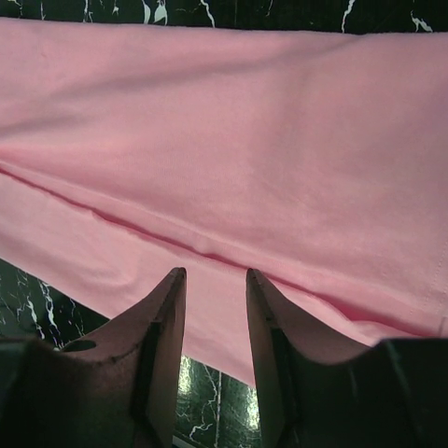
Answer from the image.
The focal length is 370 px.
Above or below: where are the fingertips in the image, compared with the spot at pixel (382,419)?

above

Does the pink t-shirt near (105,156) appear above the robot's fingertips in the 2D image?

yes

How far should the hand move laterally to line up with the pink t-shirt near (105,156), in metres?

0.080 m left

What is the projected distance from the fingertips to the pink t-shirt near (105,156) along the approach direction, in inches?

5.0 in

